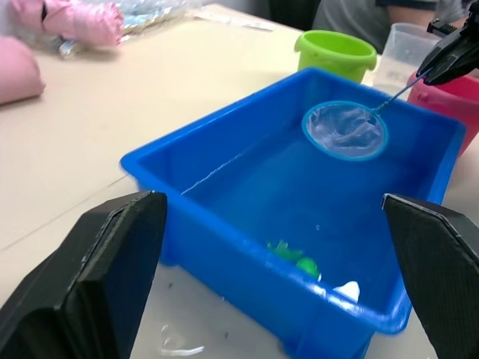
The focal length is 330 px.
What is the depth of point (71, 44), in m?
0.521
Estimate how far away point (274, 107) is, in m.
0.350
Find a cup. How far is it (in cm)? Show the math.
Pixel: (322, 55)
Opposite edges: (295, 45), (376, 63)
Apparent size = sqrt((376 - 295)^2 + (63 - 45)^2) = 83 px
Real size ≈ 11.4 cm
Depth = focal length * real size / apparent size = 330 * 11.4 / 83 = 45.3 cm
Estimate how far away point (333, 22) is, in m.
1.033
